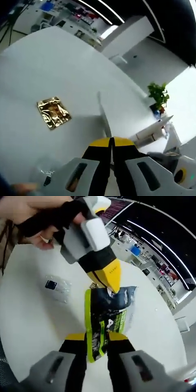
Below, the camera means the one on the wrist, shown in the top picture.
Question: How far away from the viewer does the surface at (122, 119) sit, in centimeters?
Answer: 33.9 cm, roughly.

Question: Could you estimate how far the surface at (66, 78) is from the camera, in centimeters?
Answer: The surface at (66, 78) sits about 26.4 cm away.

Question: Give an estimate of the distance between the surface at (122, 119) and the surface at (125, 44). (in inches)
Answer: 109.7 in or so.

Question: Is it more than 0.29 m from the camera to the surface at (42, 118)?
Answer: No.

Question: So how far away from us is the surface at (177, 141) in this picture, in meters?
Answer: Roughly 1.294 m from the viewpoint.

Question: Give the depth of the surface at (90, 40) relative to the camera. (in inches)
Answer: 147.4 in, roughly.

